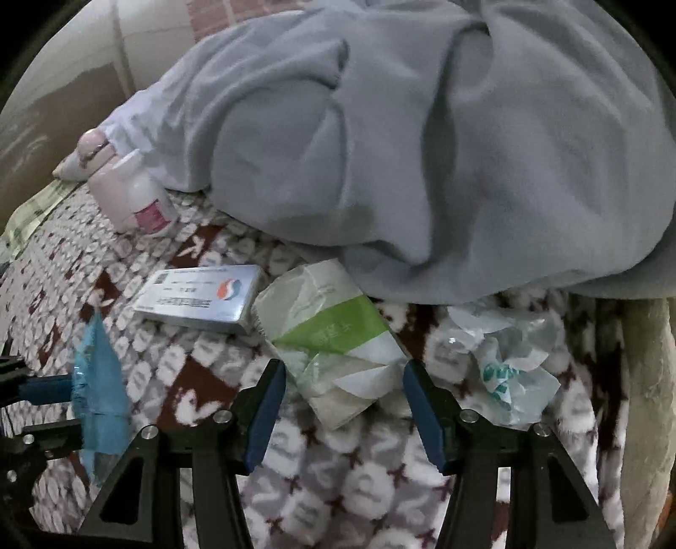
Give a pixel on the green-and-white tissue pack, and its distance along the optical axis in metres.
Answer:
(334, 338), 0.118 metres

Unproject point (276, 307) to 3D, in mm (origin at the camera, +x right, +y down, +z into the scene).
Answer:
(-32, 4, 128)

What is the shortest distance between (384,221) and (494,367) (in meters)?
0.081

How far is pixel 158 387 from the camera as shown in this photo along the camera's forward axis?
0.139 metres

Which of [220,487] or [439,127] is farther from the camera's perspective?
[439,127]

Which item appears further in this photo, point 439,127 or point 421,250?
point 421,250

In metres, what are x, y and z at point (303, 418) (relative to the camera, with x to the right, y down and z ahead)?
(-0.019, 0.061, 0.124)

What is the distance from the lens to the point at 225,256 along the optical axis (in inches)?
8.07

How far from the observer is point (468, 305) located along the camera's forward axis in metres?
0.112

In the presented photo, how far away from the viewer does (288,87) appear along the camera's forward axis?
102mm

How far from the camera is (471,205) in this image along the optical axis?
0.300 feet

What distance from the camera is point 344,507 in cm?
9.6

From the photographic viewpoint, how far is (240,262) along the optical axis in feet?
0.654

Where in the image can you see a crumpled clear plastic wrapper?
[507,359]

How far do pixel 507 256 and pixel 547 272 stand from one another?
0.019 m

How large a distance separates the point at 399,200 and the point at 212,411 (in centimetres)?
15.1

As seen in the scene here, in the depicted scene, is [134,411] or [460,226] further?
[134,411]

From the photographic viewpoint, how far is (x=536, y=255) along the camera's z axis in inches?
3.03

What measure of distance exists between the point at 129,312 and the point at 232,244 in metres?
0.123
